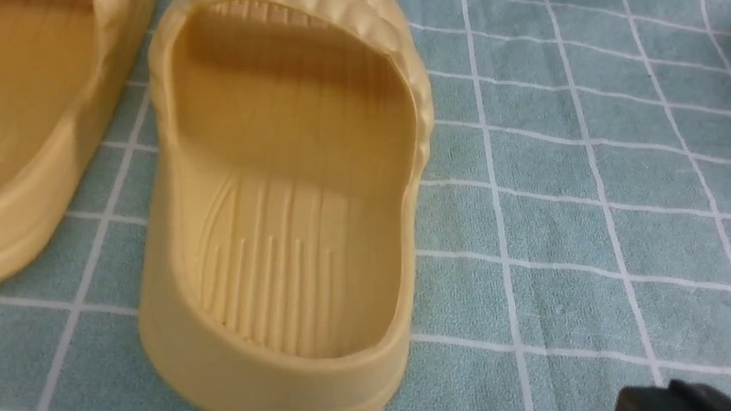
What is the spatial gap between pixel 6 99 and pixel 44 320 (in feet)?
0.306

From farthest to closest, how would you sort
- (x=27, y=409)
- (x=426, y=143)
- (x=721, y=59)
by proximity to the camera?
(x=721, y=59)
(x=426, y=143)
(x=27, y=409)

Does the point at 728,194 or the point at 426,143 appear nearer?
the point at 426,143

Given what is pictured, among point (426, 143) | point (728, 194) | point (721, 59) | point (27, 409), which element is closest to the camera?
point (27, 409)

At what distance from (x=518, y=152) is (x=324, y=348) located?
0.148m

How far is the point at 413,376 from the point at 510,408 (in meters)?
0.031

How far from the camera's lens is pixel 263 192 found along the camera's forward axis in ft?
0.883

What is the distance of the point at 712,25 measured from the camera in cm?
45.0

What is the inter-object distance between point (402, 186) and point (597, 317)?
0.083 meters

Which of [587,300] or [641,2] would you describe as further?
[641,2]

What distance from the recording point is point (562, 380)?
0.818 ft

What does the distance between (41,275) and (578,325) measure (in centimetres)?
17.8

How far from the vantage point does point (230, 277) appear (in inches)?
9.40

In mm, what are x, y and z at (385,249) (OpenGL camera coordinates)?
(7, -14, -250)

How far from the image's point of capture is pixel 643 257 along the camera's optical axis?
11.78 inches

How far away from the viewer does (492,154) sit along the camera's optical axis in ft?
1.083

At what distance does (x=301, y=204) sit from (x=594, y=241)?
0.115 metres

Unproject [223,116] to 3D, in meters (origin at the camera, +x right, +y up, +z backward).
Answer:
(-0.053, 0.033, -0.292)

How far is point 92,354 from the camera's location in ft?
0.743

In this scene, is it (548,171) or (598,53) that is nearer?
(548,171)

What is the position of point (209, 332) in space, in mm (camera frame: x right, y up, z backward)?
(-40, -33, -199)

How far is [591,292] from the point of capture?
0.923ft

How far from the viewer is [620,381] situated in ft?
0.832
